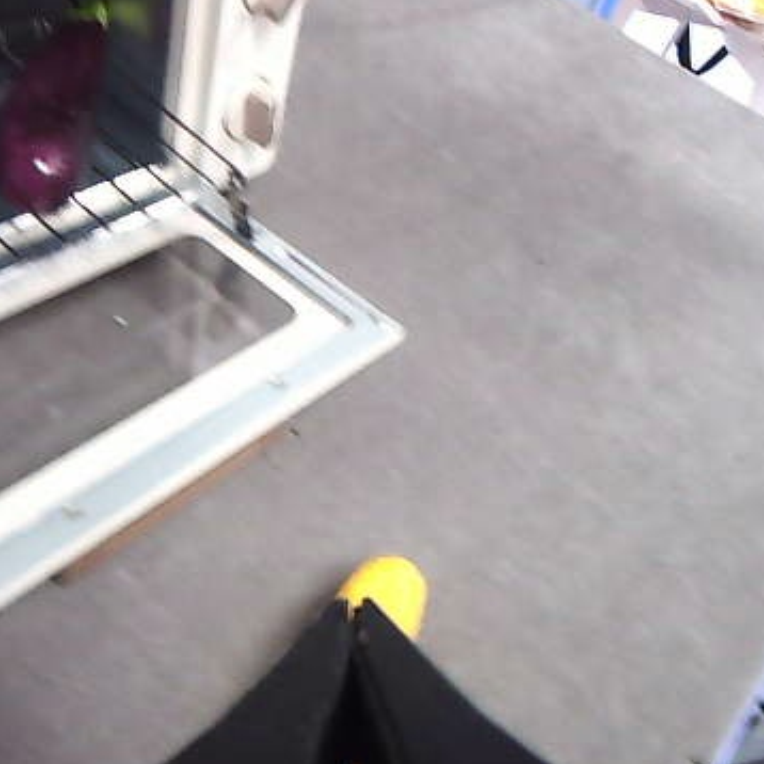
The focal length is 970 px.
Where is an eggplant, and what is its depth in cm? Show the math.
Pixel: (48, 114)
Endpoints: (25, 210), (62, 19)
Span in pixels = √((62 − 25)² + (210 − 19)²) = 195 px
Physical span ≈ 9.4 cm
Depth = focal length × physical span ÷ span in pixels = 970 × 9.4 ÷ 195 = 46.8 cm
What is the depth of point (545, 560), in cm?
49.4
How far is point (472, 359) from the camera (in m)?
0.582
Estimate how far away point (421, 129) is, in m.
0.738
